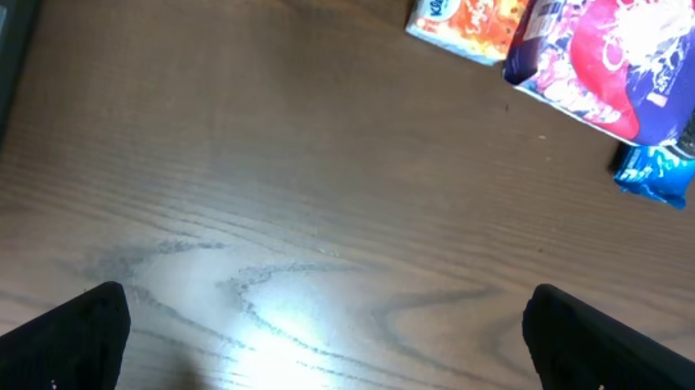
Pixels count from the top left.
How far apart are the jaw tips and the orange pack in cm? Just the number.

26.3

